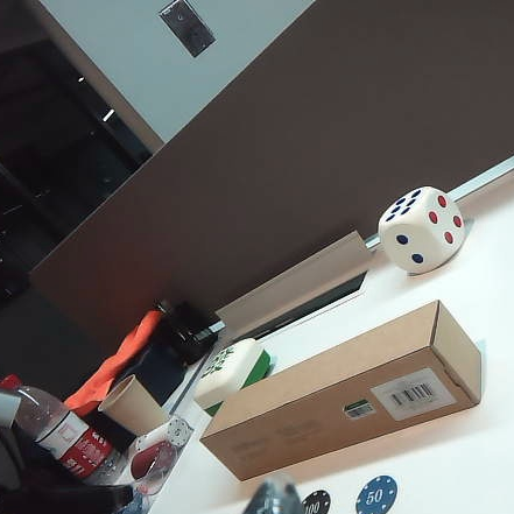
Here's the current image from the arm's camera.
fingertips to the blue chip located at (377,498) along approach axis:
200mm
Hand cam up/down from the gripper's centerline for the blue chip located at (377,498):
Down
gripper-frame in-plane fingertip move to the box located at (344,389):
Right by 18mm / down by 237mm
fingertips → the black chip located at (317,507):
388mm
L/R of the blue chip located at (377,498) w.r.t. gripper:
Right
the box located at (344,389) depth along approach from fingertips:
275mm
